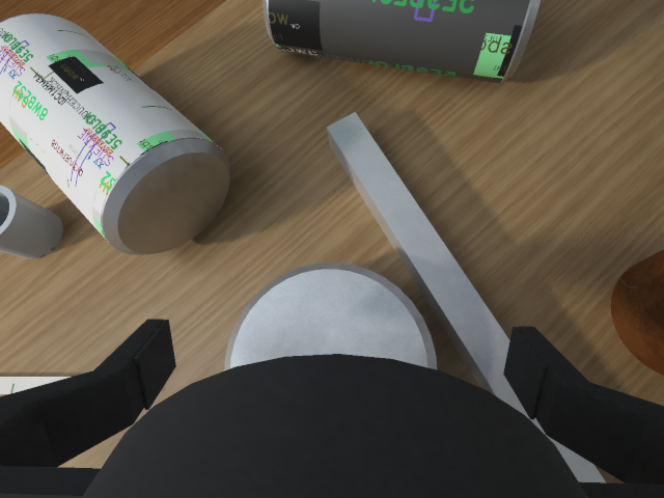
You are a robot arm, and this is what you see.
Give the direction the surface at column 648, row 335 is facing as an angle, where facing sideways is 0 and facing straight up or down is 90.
3 deg
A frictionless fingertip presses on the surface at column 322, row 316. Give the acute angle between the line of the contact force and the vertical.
0 deg
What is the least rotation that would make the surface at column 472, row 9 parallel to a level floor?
38 deg
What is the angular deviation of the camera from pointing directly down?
19 deg
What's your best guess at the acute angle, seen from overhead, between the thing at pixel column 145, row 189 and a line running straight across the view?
43 deg
